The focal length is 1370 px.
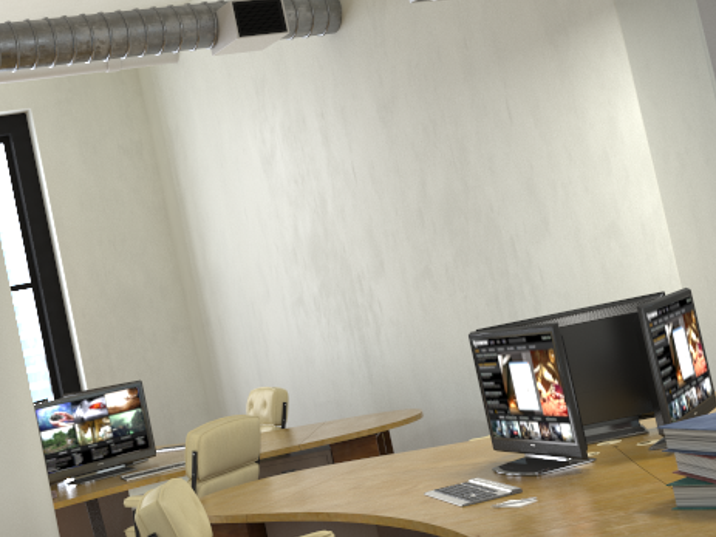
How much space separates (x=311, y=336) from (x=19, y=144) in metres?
3.83

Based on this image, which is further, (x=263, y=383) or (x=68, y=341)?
(x=68, y=341)

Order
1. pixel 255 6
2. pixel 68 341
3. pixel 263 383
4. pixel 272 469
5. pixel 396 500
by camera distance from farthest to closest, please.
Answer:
1. pixel 68 341
2. pixel 263 383
3. pixel 255 6
4. pixel 272 469
5. pixel 396 500

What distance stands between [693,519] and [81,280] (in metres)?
9.75

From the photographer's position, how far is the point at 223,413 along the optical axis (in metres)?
13.1

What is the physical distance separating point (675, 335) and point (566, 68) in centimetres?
282

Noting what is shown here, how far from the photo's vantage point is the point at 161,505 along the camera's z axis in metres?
4.68

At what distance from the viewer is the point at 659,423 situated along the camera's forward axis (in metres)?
5.15

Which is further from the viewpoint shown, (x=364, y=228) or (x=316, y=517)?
(x=364, y=228)

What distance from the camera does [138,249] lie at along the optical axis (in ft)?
43.6

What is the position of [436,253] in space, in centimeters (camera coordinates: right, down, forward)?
(52, -11, 938)

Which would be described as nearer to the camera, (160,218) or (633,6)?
(633,6)

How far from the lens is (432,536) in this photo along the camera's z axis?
6222 mm

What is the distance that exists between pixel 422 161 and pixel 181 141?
163 inches

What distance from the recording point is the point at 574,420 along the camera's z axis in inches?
201

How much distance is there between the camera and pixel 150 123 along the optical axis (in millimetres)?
13439

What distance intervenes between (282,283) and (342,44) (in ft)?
7.89

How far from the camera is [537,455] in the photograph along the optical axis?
5.55 meters

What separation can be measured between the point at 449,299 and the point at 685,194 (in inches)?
88.7

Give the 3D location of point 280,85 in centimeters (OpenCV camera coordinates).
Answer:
(-63, -146, 1092)

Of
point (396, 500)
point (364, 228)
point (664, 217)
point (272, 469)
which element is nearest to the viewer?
point (396, 500)

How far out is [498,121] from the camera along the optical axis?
27.9 feet

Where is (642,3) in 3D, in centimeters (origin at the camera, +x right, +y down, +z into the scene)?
(153, -144, 753)
